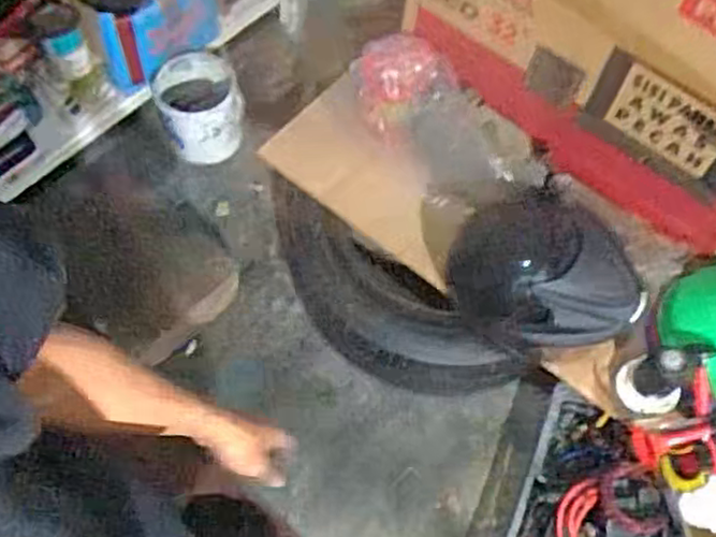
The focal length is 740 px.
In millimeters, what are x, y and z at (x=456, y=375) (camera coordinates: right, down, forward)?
(203, 220, 1523)

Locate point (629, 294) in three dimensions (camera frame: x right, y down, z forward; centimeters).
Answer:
(43.2, 4.2, 117.8)

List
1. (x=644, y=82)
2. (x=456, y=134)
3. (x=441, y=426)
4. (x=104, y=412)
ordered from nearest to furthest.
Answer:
(x=104, y=412), (x=644, y=82), (x=456, y=134), (x=441, y=426)

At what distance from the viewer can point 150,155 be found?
1.653m

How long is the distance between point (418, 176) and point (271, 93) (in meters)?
0.436

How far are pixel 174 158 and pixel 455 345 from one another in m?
0.777

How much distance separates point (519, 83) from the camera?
138.0 centimetres

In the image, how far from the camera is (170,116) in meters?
1.624

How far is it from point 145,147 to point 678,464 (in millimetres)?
1237

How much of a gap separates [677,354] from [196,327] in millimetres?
941

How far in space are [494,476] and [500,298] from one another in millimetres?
410

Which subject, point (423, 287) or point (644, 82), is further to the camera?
point (423, 287)

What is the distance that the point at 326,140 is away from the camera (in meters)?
1.543

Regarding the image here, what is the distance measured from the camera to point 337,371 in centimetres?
155.4

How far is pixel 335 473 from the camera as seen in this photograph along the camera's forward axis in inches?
58.34

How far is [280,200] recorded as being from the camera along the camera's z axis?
5.319 feet

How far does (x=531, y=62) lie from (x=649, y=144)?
255 mm

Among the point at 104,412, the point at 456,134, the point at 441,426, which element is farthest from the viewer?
the point at 441,426

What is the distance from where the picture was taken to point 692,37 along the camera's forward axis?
43.69 inches

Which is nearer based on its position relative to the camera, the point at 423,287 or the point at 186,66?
the point at 423,287

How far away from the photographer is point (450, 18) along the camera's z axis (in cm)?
138.8

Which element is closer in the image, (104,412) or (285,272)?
(104,412)

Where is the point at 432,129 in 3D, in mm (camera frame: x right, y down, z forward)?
(140, -262, 1396)
